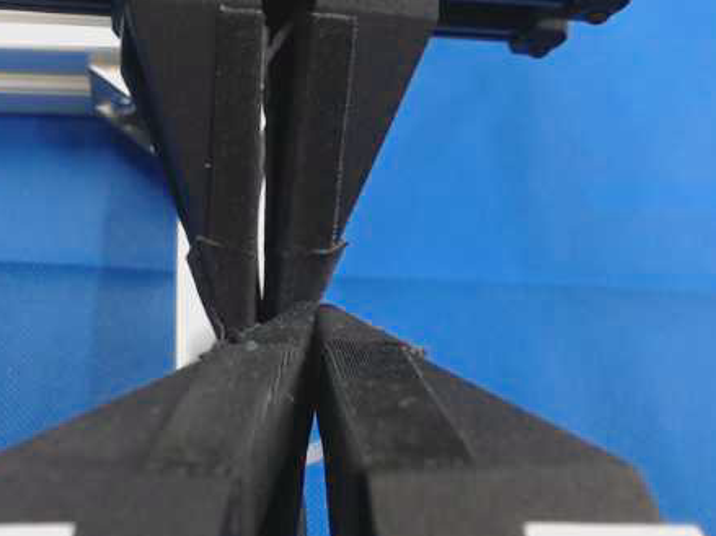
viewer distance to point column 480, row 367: 30 cm.
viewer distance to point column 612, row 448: 29 cm.
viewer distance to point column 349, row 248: 33 cm.
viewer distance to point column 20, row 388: 27 cm.
